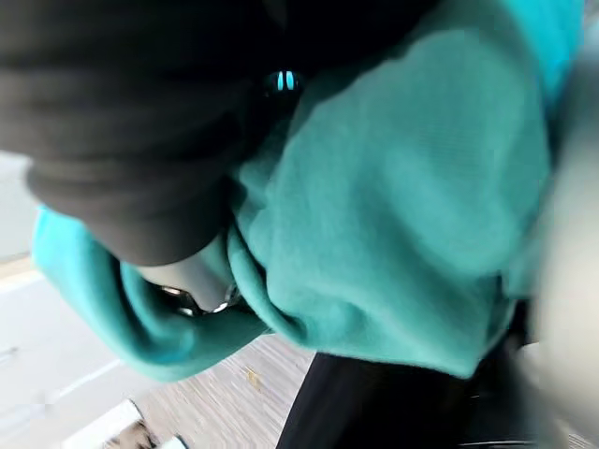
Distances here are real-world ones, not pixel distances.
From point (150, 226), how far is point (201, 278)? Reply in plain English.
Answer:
The vector from point (150, 226) to point (201, 278) has a length of 2.1 centimeters.
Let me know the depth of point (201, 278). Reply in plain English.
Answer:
Along the camera's viewing axis, point (201, 278) is 7.9 centimeters out.
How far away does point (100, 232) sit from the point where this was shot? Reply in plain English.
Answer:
Point (100, 232) has a depth from the camera of 6.5 centimeters.
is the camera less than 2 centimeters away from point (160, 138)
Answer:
no
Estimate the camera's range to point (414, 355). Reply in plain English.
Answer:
Point (414, 355) appears at a camera distance of 8.4 centimeters.
